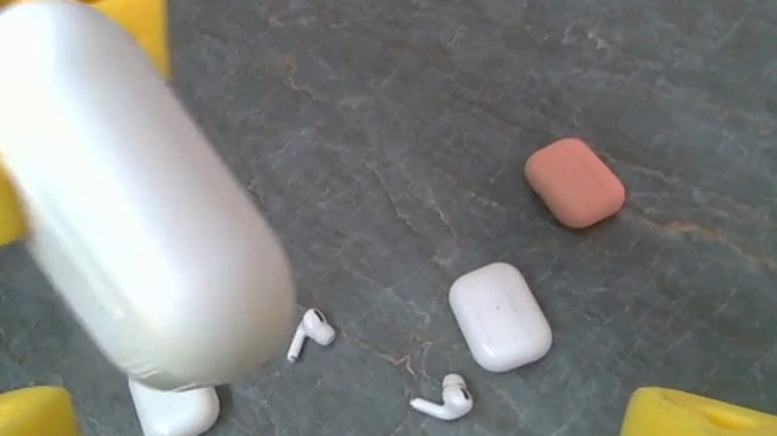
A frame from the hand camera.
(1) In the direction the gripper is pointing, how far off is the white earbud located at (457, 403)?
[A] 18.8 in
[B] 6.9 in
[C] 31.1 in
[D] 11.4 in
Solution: B
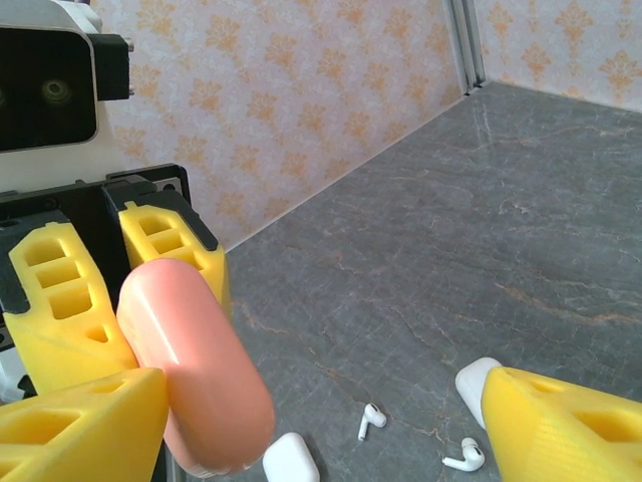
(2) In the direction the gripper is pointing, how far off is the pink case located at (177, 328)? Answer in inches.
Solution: 0.3 in
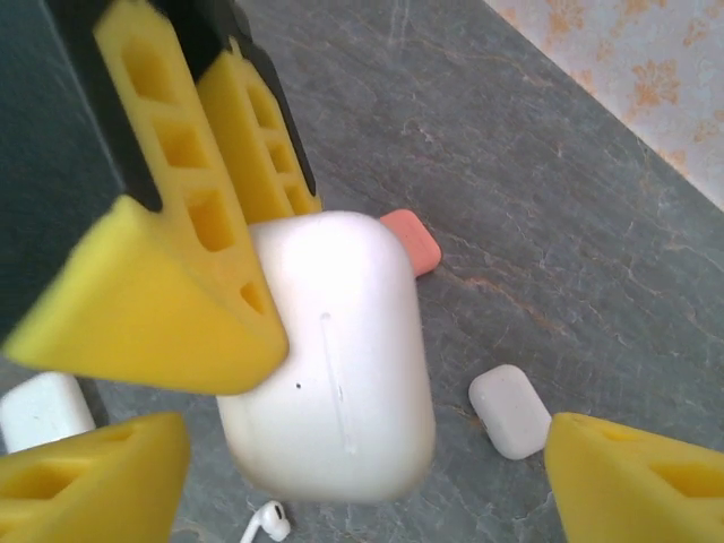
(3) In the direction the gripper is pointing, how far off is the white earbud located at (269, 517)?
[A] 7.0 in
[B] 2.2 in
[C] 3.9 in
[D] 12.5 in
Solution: C
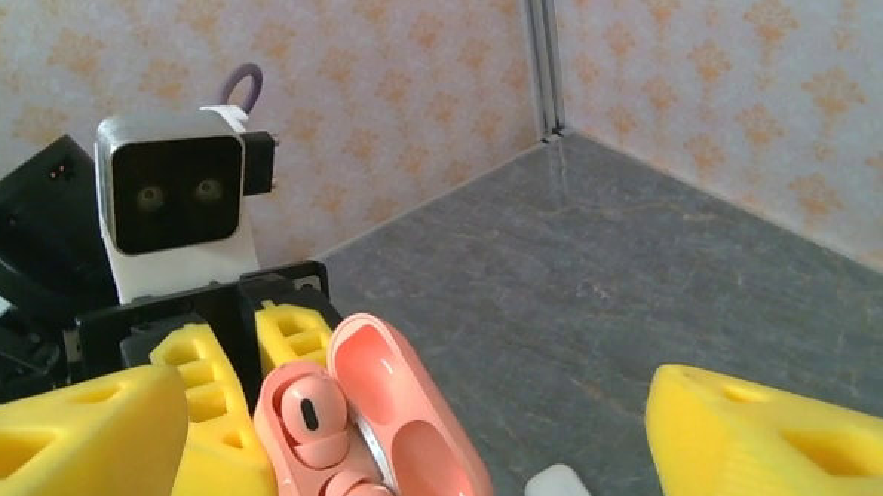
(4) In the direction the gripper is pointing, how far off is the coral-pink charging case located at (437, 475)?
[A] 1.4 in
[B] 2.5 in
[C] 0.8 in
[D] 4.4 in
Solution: C
